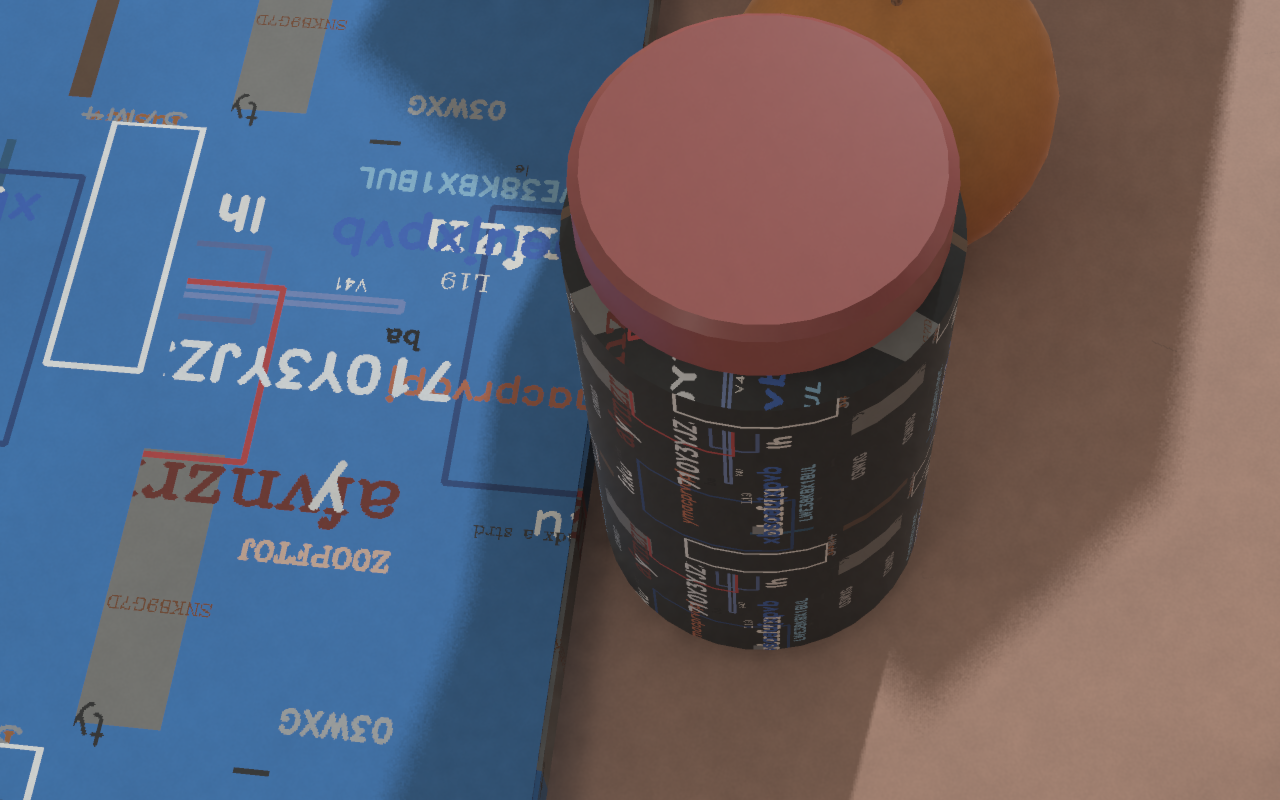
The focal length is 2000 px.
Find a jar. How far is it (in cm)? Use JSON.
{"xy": [763, 319], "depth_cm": 31.0}
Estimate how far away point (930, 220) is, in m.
0.316
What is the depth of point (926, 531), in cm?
44.1
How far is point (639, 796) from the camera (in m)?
0.417
